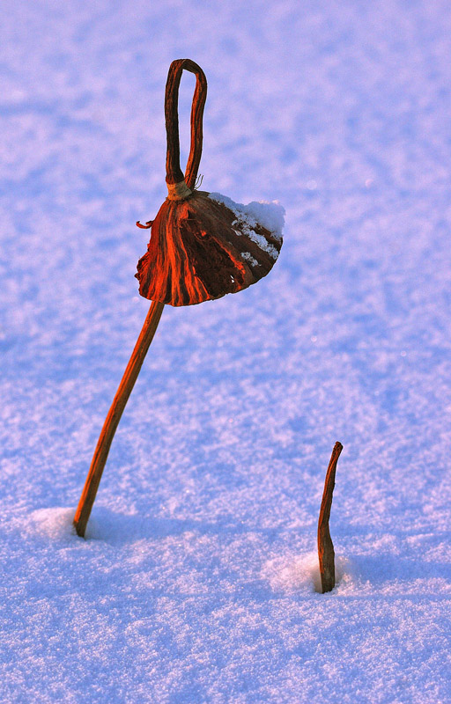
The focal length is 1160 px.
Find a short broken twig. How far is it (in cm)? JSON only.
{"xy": [323, 525], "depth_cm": 63.7}
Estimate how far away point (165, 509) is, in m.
0.764
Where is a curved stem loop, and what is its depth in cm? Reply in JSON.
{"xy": [174, 122], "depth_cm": 58.9}
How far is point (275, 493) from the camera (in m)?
0.785
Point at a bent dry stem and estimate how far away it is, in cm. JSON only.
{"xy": [116, 417], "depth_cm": 66.8}
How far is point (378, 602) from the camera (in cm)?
64.7
